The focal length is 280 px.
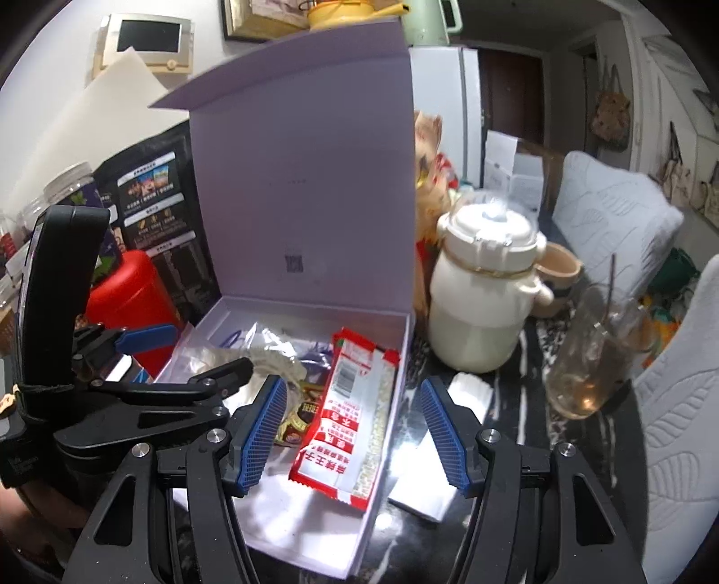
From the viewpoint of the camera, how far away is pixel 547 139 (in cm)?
228.9

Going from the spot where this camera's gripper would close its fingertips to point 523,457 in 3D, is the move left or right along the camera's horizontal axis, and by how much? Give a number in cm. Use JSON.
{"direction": "right", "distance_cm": 4.9}

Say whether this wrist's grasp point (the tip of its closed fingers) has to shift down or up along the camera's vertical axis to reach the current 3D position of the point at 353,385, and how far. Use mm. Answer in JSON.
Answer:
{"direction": "down", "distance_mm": 21}

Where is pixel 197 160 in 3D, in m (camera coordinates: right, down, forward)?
(-0.162, -0.151, 0.223)

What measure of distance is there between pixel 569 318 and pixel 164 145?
22.01 inches

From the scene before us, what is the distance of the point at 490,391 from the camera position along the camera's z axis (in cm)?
22.2

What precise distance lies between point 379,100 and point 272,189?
0.119m

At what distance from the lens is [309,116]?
0.178 metres

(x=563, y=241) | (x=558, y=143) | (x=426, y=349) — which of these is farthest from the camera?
(x=558, y=143)

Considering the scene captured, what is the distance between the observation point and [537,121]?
7.418 feet

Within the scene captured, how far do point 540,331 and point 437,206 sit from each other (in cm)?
21.0

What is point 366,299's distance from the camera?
0.256 m

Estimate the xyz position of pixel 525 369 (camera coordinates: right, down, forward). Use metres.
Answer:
(0.184, 0.068, 0.250)

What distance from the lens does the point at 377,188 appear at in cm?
19.9

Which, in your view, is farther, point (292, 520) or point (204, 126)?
point (204, 126)

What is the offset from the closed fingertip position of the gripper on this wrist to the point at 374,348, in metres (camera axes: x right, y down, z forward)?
(0.017, -0.001, 0.107)

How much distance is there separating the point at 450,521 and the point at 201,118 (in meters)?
0.415

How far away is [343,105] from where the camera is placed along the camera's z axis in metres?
0.168

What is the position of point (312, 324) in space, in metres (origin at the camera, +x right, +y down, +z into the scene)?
(-0.044, 0.019, 0.292)

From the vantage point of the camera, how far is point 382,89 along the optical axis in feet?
0.506

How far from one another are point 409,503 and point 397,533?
0.103 feet

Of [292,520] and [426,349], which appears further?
[426,349]

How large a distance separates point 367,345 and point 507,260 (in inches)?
5.17

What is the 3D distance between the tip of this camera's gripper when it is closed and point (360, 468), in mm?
72

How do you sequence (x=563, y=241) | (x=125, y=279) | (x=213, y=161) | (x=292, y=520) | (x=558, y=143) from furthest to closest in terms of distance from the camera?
1. (x=558, y=143)
2. (x=563, y=241)
3. (x=213, y=161)
4. (x=125, y=279)
5. (x=292, y=520)

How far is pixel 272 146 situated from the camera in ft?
0.652

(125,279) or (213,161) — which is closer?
(125,279)
